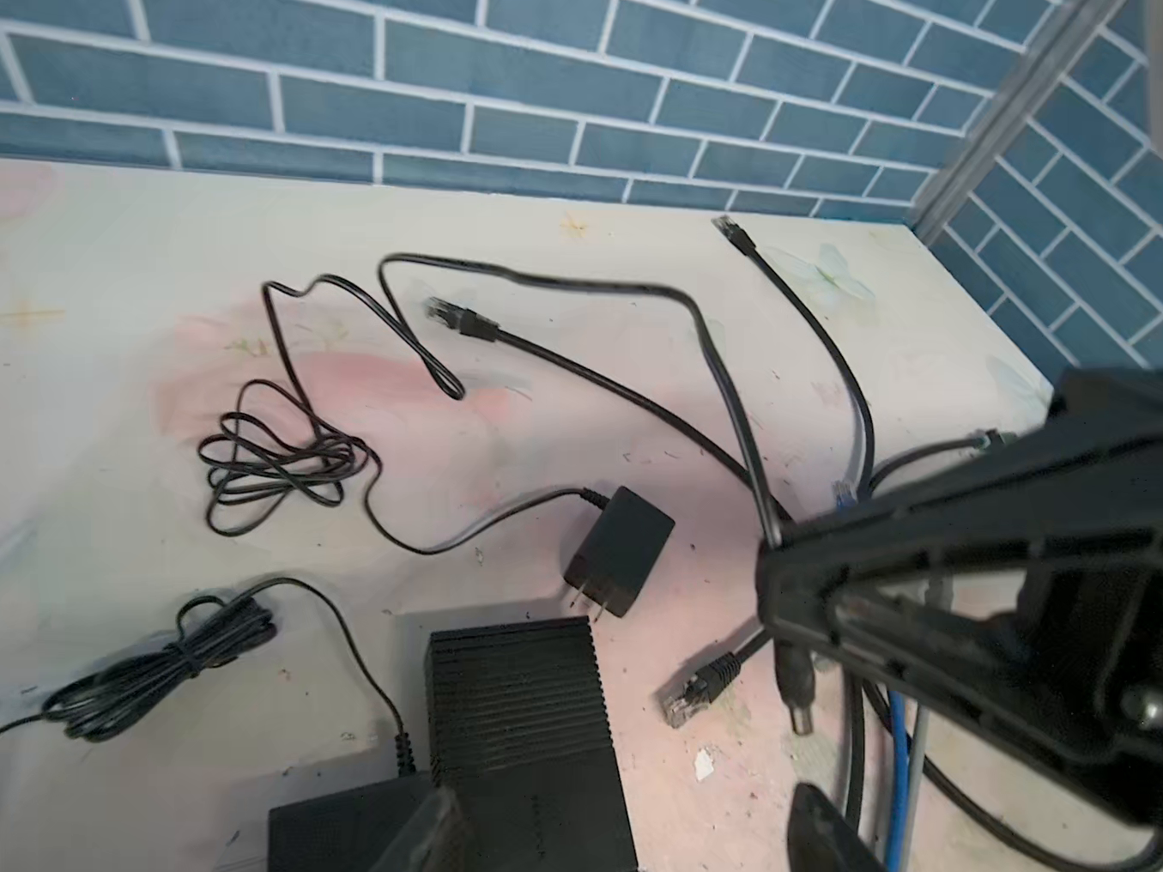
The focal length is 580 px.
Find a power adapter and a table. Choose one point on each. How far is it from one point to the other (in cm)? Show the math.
Power adapter: pixel (622, 552), depth ~ 27.7 cm
Table: pixel (43, 363), depth ~ 26.4 cm
Gap in the image plane ~ 27.8 cm
Depth gap = 27.7 - 26.4 = 1.3 cm
Distance = sqrt(gap in the image plane**2 + depth gap**2) = sqrt(27.8**2 + 1.3**2) = 27.8 cm
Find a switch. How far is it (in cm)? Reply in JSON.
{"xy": [532, 771], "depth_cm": 21.1}
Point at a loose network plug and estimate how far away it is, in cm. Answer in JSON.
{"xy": [695, 693], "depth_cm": 26.4}
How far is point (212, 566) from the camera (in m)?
0.239
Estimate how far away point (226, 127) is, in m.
0.380
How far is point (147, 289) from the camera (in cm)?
30.3
